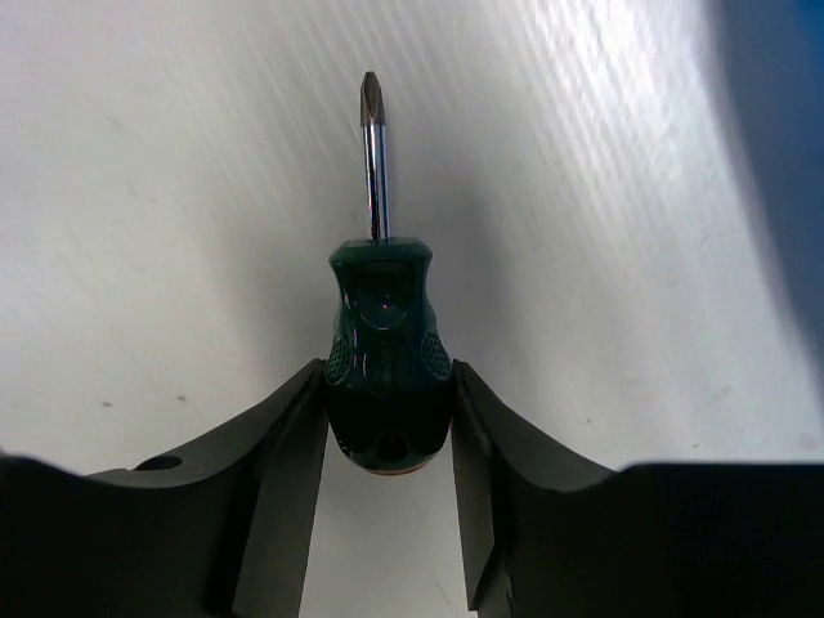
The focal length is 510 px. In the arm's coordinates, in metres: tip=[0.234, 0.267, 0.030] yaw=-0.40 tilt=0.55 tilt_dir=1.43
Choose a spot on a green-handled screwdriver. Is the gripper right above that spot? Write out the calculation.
Green-handled screwdriver: pixel (384, 317)
Spot straight below the gripper: (391, 372)
Gap right in the image: about 0.004 m
Gap up in the image: about 0.028 m
Image right, in the arm's axes = (cos(yaw), sin(yaw)) = (cos(-0.40), sin(-0.40)) = (0.921, -0.389)
Image up, in the arm's axes = (-sin(yaw), cos(yaw)) = (0.389, 0.921)
Move = gap right * image right + gap up * image up = 0.004 * (0.921, -0.389) + 0.028 * (0.389, 0.921) = (0.015, 0.024) m
Target = tip + move = (0.234, 0.267) + (0.015, 0.024) = (0.249, 0.291) m
Length of the move = sqrt(0.015^2 + 0.024^2) = 0.028 m
Lined up (within 0.02 m)? 0.028 >= 0.02, so no
